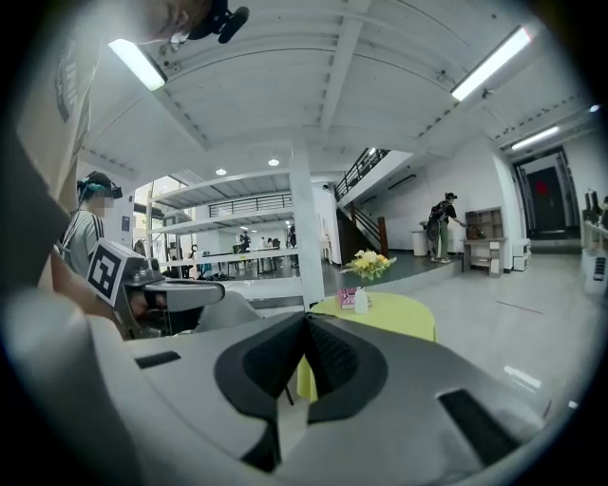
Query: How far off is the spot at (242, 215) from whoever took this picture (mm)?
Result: 1382 mm.
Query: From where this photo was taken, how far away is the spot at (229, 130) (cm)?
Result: 172.6 cm.
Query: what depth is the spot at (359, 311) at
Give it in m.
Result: 0.648 m.
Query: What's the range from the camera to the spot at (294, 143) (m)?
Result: 1.889 m.
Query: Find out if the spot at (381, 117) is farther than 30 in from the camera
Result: Yep.
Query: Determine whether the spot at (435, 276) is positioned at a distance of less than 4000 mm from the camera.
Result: Yep.
